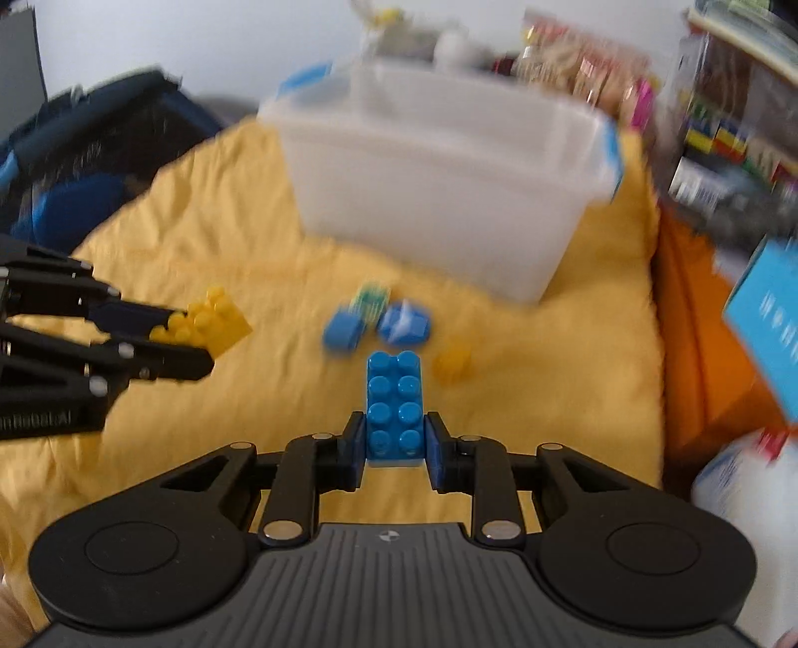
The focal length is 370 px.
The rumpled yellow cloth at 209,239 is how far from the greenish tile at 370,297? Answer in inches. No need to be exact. 7 inches.
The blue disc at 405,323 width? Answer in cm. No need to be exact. 4 centimetres.
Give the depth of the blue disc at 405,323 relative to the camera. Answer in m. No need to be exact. 0.26 metres.
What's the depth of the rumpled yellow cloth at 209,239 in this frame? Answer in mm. 330 millimetres.
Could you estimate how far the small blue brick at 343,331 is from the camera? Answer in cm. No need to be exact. 25 centimetres.
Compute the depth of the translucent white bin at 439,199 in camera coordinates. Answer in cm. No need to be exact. 25 centimetres.
